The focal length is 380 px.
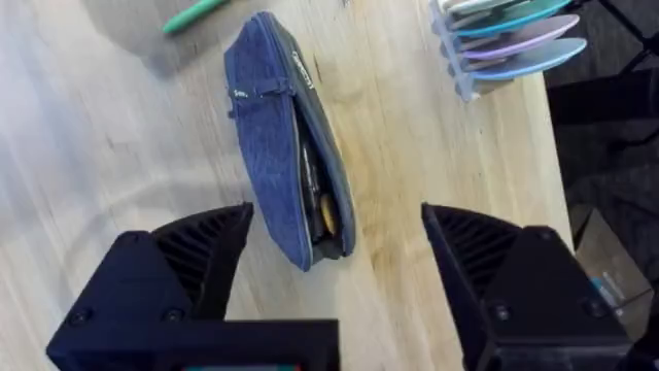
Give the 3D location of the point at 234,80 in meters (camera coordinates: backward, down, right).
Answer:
(-0.348, -0.092, -0.092)

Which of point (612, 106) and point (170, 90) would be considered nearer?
point (170, 90)

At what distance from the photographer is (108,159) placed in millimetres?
339

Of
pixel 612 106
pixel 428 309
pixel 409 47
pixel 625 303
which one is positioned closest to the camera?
pixel 409 47

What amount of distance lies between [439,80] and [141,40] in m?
0.32

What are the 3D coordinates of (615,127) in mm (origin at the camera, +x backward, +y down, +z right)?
(-1821, -255, 1360)

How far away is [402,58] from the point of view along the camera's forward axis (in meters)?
0.44

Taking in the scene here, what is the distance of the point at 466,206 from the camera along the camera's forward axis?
0.48 meters

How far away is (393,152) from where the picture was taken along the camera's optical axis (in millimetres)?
440

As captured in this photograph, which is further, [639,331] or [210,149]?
[639,331]

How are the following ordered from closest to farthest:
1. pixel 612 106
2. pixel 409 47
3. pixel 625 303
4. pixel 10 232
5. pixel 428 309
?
pixel 10 232
pixel 409 47
pixel 428 309
pixel 612 106
pixel 625 303

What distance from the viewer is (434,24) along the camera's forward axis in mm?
448

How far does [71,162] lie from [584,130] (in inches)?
78.78

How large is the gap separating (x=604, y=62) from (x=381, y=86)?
188.0cm

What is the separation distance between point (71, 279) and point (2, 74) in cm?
18.2

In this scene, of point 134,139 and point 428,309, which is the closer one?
point 134,139

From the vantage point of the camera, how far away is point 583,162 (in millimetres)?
1767

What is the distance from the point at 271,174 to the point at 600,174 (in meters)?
2.00

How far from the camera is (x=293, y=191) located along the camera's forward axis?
32.9 cm

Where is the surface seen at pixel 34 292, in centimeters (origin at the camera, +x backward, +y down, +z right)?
(-32.7, 9.8, -26.0)

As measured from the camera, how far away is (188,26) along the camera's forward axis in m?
0.35

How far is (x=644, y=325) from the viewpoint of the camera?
70.17 inches

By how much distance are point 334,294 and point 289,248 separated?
0.10 metres
